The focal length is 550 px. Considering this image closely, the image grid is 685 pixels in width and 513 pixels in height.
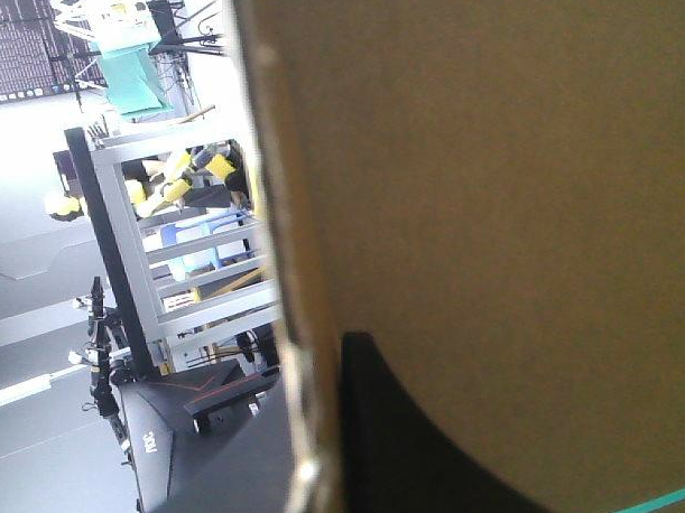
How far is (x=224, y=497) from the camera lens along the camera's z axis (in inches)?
2.53

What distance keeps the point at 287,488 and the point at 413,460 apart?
17 mm

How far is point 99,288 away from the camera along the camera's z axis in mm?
2057

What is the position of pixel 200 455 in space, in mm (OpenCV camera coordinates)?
(-333, 464, 1325)

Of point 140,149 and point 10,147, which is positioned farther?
point 10,147

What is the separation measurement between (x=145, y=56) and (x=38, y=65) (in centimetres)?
150.3

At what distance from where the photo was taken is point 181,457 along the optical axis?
52.60 inches

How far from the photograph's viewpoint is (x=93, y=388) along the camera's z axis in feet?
5.859

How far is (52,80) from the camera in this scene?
4324 mm

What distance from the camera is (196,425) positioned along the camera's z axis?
4.477ft

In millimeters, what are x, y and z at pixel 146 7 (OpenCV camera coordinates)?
(-1176, -1499, 3264)

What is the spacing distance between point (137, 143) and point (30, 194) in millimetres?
3453

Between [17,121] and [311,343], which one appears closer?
[311,343]

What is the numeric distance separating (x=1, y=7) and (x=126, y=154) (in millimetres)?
3498

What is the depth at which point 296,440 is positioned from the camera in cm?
7.8

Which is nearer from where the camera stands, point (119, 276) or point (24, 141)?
point (119, 276)

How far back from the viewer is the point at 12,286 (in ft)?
14.962

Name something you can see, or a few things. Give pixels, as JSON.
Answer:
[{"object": "board", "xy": [483, 156]}]
